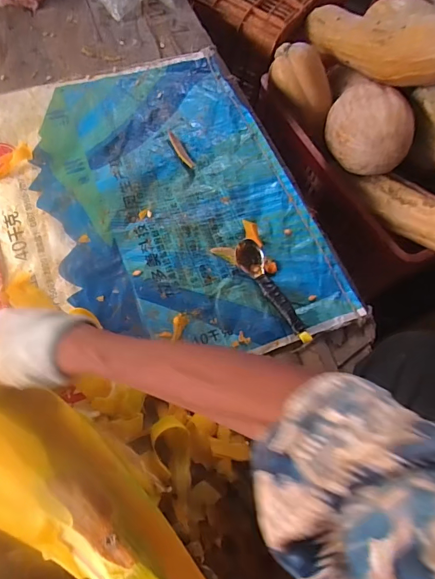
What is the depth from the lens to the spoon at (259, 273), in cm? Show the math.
Edges: (236, 246), (312, 337)
Real size across the view ~ 16.7 cm
Apparent size = sqrt((312 - 236)**2 + (337 - 246)**2) = 119 px
Focal length ~ 410 px
Depth = focal length * real size / apparent size = 410 * 16.7 / 119 = 57.5 cm
